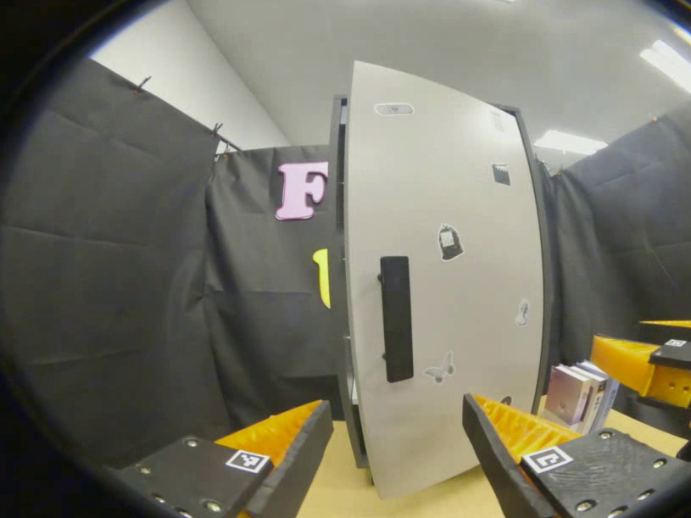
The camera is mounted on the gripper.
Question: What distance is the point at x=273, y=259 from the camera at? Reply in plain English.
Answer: The depth of the point at x=273, y=259 is 1091 millimeters.

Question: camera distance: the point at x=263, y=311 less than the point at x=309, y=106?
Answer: Yep.

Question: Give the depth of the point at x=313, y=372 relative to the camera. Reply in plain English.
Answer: The z-distance from the camera to the point at x=313, y=372 is 972 millimeters.

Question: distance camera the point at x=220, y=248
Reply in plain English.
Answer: The estimated depth of the point at x=220, y=248 from the camera is 1066 millimeters.

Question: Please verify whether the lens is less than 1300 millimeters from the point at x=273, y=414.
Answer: Yep.

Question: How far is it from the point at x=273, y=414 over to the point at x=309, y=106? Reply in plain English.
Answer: The point at x=309, y=106 lies at a distance from the point at x=273, y=414 of about 2881 millimeters.

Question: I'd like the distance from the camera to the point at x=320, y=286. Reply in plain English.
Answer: Along the camera's viewing axis, the point at x=320, y=286 is 1074 millimeters out.

